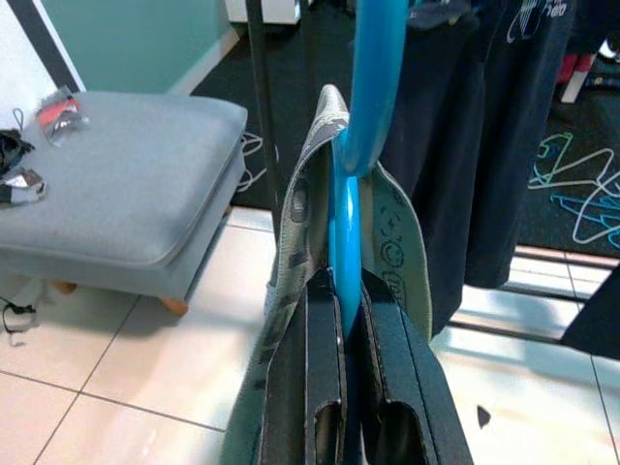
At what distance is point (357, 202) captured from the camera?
9.1cm

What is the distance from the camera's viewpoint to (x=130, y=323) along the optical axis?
982mm

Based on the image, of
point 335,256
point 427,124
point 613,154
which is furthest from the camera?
point 613,154

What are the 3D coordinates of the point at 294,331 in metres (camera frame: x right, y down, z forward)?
(-0.003, 0.020, 0.078)

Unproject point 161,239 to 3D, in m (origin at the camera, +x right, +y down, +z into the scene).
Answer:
(-0.271, 0.019, 0.720)

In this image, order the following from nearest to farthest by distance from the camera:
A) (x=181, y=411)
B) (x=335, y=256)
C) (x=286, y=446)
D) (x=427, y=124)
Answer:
(x=286, y=446) → (x=335, y=256) → (x=427, y=124) → (x=181, y=411)

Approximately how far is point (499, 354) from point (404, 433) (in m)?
0.962

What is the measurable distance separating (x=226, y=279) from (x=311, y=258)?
0.969 m

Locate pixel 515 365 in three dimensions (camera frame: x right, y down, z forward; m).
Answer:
(0.466, 0.306, 0.871)

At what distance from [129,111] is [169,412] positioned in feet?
2.374

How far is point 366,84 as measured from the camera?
67mm

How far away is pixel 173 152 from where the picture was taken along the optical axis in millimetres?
861

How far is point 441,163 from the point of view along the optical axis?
16.20 inches

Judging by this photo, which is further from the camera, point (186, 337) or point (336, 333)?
point (186, 337)

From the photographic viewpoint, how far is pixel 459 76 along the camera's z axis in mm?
356

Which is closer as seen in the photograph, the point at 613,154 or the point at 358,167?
the point at 358,167

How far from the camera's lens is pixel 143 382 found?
879mm

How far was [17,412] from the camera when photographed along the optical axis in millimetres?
851

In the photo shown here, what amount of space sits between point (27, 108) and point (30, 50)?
0.143m

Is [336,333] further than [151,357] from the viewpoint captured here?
No

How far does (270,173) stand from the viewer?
575 mm

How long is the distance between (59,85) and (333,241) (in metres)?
1.279

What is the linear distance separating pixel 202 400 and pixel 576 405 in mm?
791
